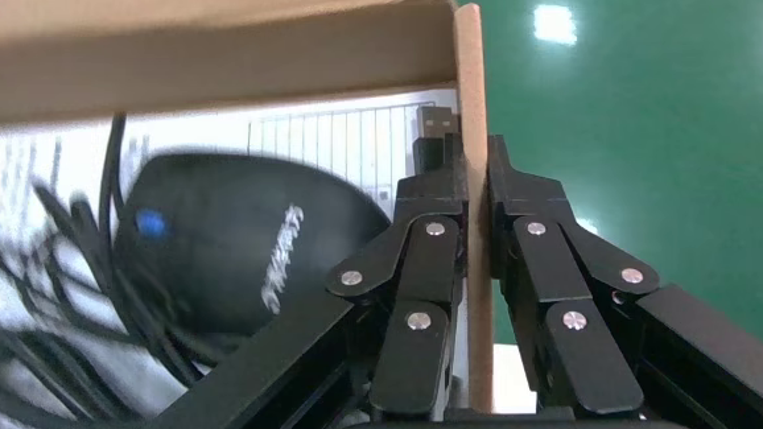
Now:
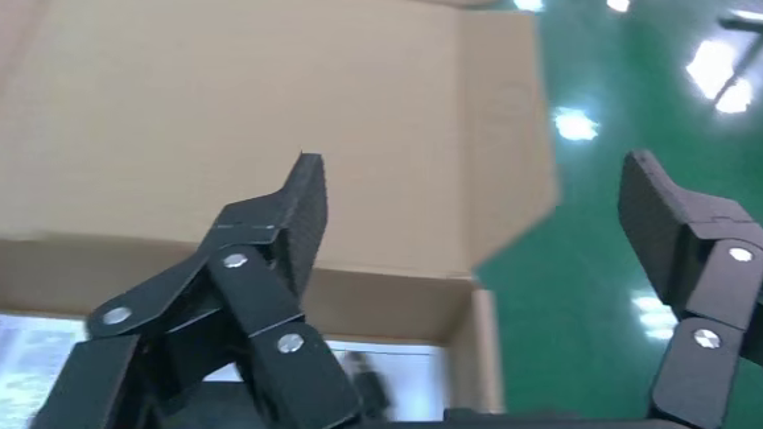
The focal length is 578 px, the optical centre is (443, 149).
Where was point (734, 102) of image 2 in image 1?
out of view
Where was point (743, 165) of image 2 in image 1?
out of view
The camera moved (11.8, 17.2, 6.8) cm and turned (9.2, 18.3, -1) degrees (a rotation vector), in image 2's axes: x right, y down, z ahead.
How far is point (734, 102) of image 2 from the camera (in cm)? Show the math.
In image 1: out of view, so can't triangulate
Depth ≈ 164.8 cm
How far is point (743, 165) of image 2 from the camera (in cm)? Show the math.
In image 1: out of view, so can't triangulate
Depth ≈ 146.7 cm
